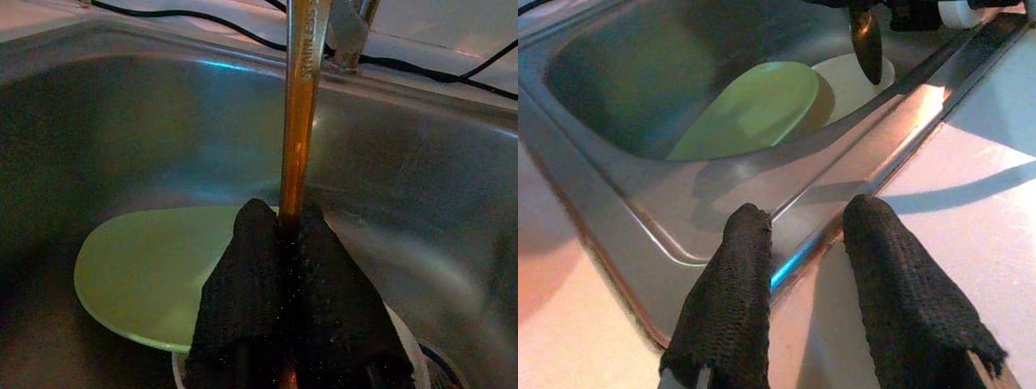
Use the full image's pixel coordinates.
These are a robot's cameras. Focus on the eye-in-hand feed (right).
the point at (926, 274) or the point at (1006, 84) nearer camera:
The point at (926, 274)
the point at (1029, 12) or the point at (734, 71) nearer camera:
The point at (1029, 12)
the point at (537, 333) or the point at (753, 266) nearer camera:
The point at (753, 266)
